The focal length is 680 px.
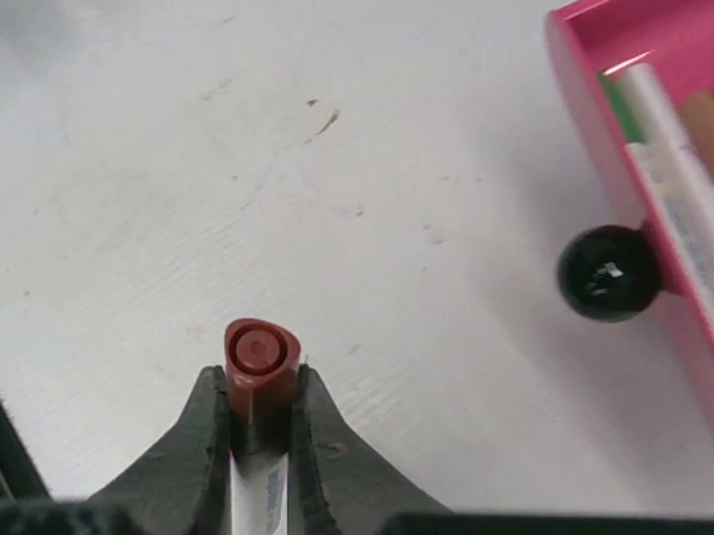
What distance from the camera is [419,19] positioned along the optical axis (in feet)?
1.29

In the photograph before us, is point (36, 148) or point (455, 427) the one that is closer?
point (455, 427)

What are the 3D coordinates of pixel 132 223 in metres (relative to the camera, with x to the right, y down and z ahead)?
(-0.125, -0.024, 0.365)

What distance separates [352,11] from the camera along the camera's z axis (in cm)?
39.8

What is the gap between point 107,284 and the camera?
355mm

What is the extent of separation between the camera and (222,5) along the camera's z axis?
0.41 metres

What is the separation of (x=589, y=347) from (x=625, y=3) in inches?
6.21

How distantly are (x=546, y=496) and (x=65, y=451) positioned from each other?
235 millimetres

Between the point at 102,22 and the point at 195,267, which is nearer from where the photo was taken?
the point at 195,267

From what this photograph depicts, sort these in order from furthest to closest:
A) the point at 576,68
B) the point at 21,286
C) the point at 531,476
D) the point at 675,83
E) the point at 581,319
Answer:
the point at 21,286 → the point at 581,319 → the point at 531,476 → the point at 675,83 → the point at 576,68

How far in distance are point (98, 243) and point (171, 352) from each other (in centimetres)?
7.8

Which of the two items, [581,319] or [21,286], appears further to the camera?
[21,286]

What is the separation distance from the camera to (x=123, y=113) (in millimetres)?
387

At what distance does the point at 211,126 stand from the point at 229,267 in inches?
3.38

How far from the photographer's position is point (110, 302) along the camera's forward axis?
1.155 ft

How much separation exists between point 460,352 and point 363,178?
10.5cm

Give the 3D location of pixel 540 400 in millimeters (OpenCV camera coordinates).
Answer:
(84, 62, 324)

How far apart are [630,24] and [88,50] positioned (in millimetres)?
305

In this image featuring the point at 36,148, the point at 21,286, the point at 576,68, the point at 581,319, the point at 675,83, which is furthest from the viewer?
the point at 36,148

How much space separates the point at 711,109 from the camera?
0.773 feet

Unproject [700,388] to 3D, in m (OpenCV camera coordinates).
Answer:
(0.102, 0.037, 0.214)

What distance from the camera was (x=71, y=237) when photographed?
36.5 centimetres

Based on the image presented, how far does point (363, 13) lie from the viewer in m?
0.40
